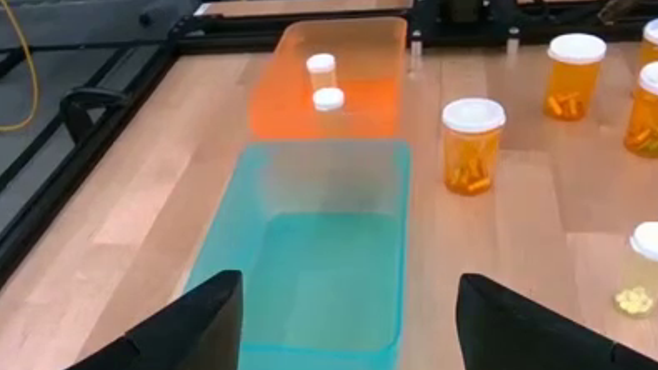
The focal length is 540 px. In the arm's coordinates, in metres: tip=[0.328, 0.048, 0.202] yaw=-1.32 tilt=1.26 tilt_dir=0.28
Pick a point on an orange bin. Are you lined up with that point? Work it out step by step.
Orange bin: at (370, 99)
Where the gripper would land if it went straight down: below the picture
Error right in the picture ≈ 0.033 m
Error up in the picture ≈ 0.353 m
Picture right, in the arm's axes = (cos(yaw), sin(yaw)) = (cos(-1.32), sin(-1.32)) = (0.248, -0.969)
Picture up, in the arm's axes = (-sin(yaw), cos(yaw)) = (0.969, 0.248)
Move = error right × picture right + error up × picture up = 0.033 × (0.248, -0.969) + 0.353 × (0.969, 0.248) = (0.350, 0.056) m
Target = tip + move = (0.328, 0.048) + (0.350, 0.056) = (0.678, 0.104) m
Distance to move = √(0.350² + 0.056²) = 0.354 m
Lined up (within 0.02 m)? 0.354 ≥ 0.02, so no
